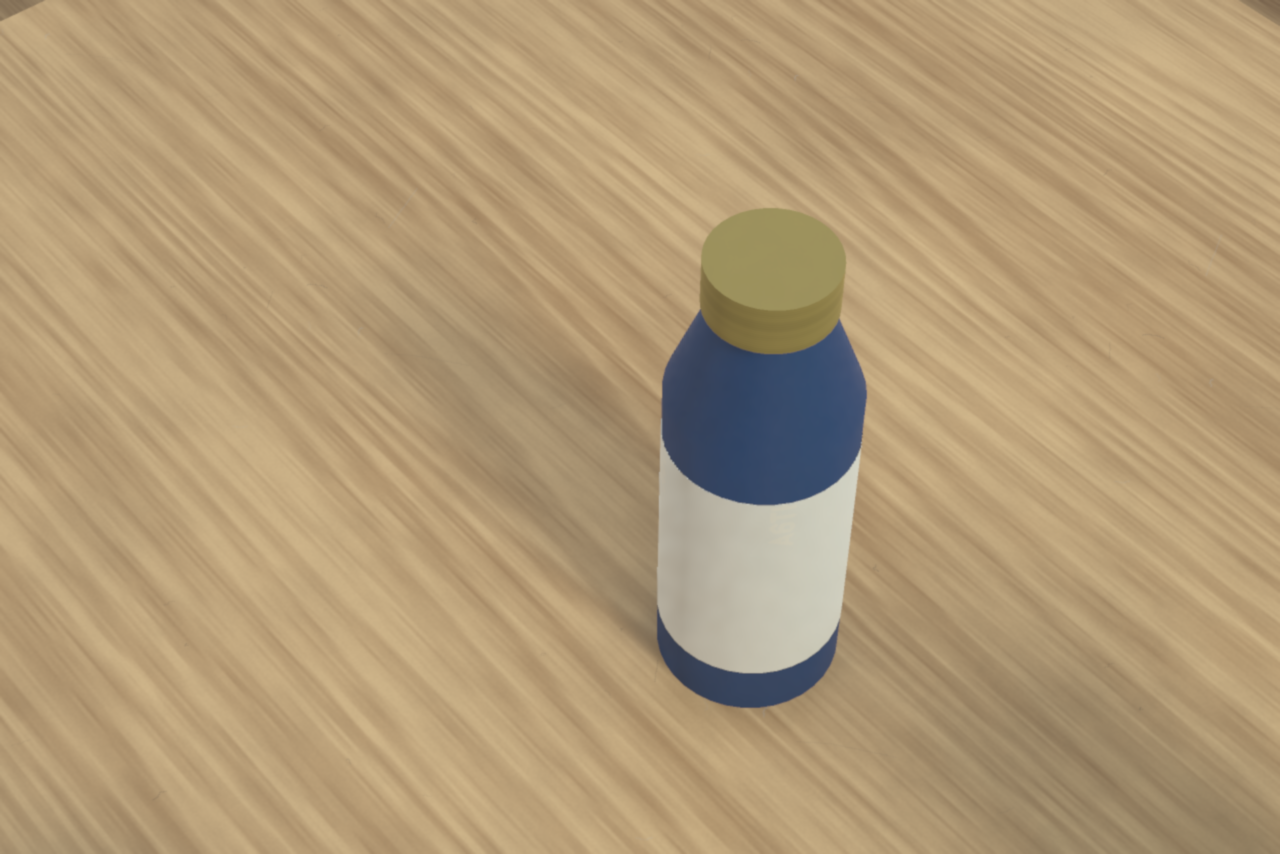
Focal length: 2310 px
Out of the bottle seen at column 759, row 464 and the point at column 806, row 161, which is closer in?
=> the bottle seen at column 759, row 464
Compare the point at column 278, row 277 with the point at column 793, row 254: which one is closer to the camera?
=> the point at column 793, row 254
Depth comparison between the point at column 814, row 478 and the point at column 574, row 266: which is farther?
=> the point at column 574, row 266
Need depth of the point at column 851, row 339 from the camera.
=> roughly 643 mm
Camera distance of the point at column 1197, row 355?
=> roughly 640 mm
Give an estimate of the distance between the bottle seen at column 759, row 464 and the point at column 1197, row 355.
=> roughly 198 mm
